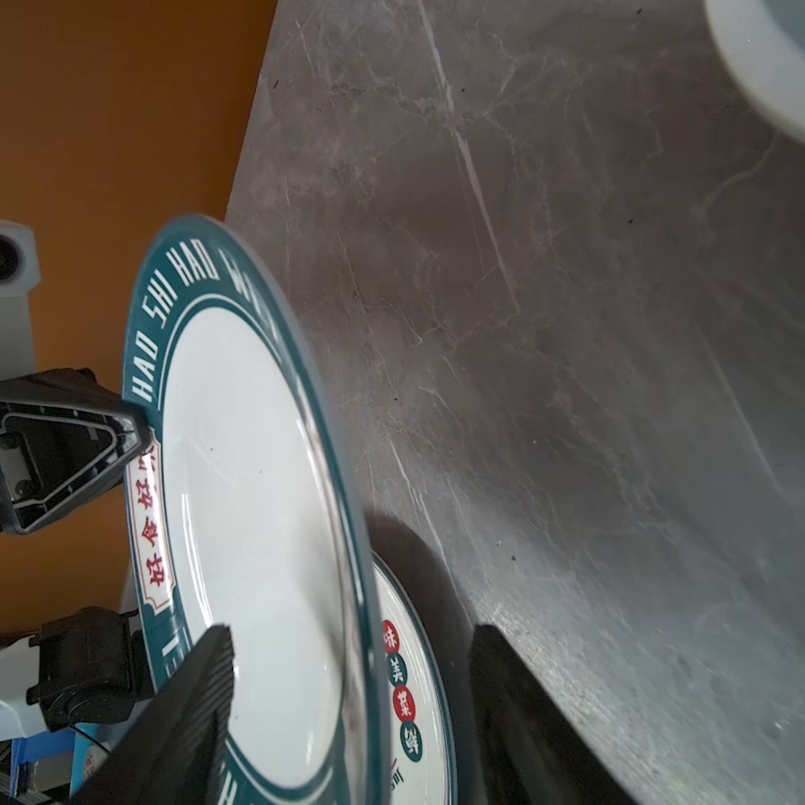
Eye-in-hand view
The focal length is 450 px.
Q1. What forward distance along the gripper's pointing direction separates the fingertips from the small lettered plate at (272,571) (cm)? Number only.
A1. 3.9

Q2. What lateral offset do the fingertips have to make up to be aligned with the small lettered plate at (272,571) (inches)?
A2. left: 0.9

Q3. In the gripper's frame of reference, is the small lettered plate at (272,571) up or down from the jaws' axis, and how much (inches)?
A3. down: 0.9

